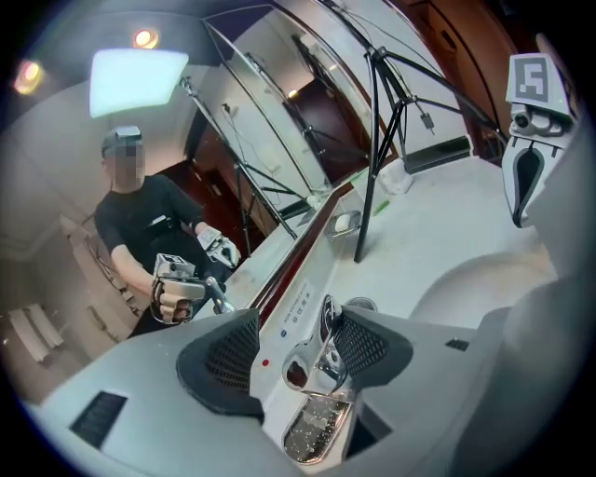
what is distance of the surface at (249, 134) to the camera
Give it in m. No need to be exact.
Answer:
0.73
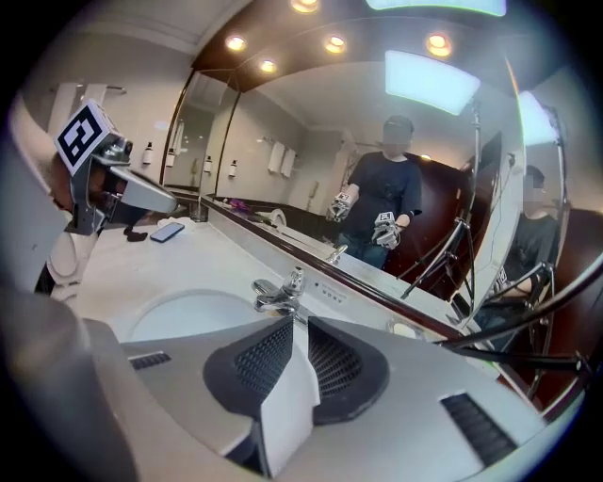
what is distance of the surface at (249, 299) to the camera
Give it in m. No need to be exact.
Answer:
0.36
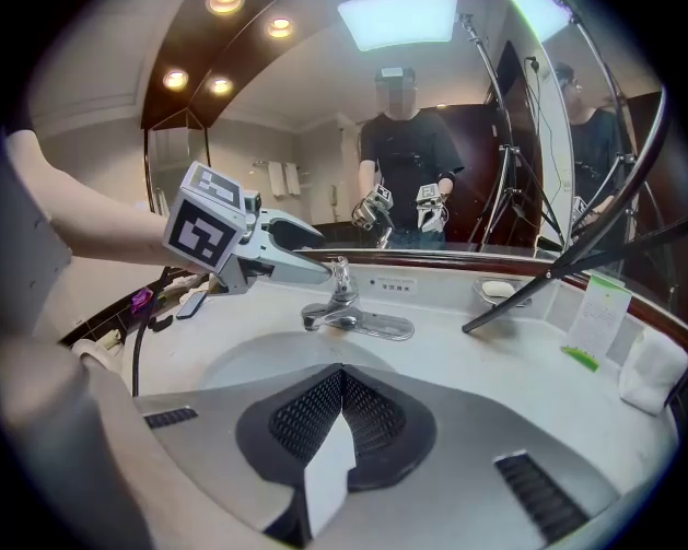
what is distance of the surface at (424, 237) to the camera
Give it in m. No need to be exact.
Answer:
0.91
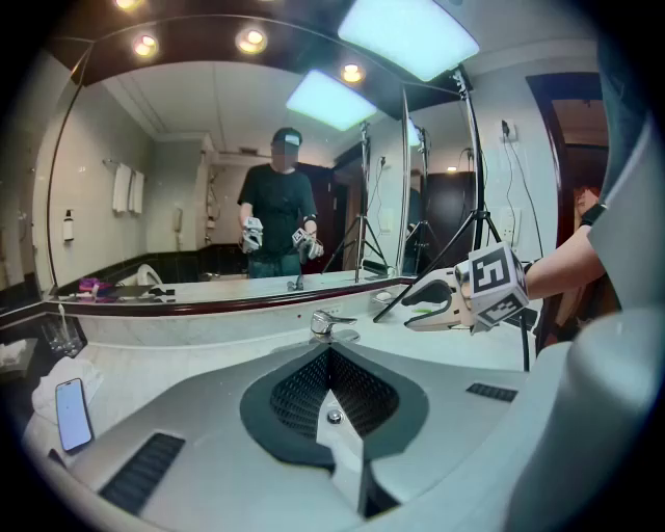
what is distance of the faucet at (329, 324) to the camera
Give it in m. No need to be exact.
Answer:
0.37
